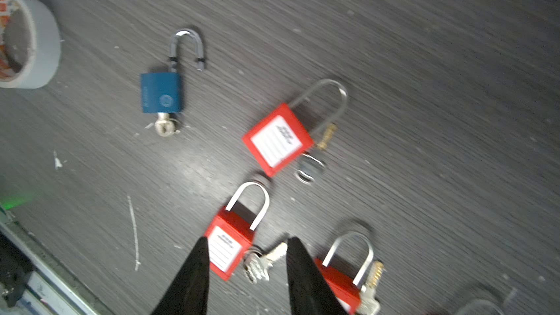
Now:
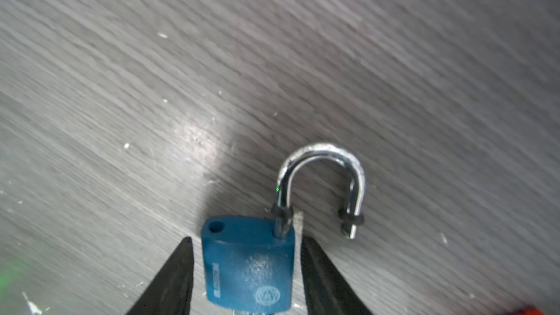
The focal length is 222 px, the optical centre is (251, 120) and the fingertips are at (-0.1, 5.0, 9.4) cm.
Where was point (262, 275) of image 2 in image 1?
[163, 86]
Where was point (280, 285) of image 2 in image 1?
[171, 94]
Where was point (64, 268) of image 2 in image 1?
[79, 126]
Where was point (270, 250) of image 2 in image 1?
[166, 73]
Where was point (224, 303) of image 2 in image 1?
[149, 110]
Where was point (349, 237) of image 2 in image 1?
[199, 69]
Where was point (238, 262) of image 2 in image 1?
[154, 81]
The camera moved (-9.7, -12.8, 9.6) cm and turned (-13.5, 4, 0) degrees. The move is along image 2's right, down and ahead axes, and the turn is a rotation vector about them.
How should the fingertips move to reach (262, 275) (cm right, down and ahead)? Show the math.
Match in image 1: (163, 86)
Lens distortion: small
Without the rotation = (163, 86) rotated by (13.5, -4, 0) degrees = (138, 27)
Disparity in y = 27 - 275 = -248 px
Pixels from centre = 27 - 120 = -93 px
Depth = (focal length * move down - pixels from centre * move ahead) / disparity = (222 * (-12.8) - (-93) * 9.6) / (-248) = (-2841.6 - (-892.8)) / (-248) = -1948.8 / (-248) = 7.9 cm
Right of the camera ~ 0.4 cm
Down from the camera ~ 5.1 cm
Offset = (right, down, depth) - fingertips = (0.4, 5.1, 7.9) - (-0.1, 5.0, 9.4) = (0.5, 0.1, -1.5) cm
Between the fingers? yes
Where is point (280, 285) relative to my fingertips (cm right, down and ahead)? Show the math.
Match in image 1: (171, 94)
Lens distortion: small
Without the rotation = (171, 94) rotated by (13.5, -4, 0) degrees = (148, 37)
Disparity in y = 37 - 285 = -248 px
Pixels from centre = 37 - 120 = -83 px
Depth = (focal length * move down - pixels from centre * move ahead) / disparity = (222 * (-12.8) - (-83) * 9.6) / (-248) = (-2841.6 - (-796.8)) / (-248) = -2044.8 / (-248) = 8.2 cm
Right of the camera ~ 1.1 cm
Down from the camera ~ 5.7 cm
Offset = (right, down, depth) - fingertips = (1.1, 5.7, 8.2) - (-0.1, 5.0, 9.4) = (1.2, 0.7, -1.2) cm
Between the fingers? yes
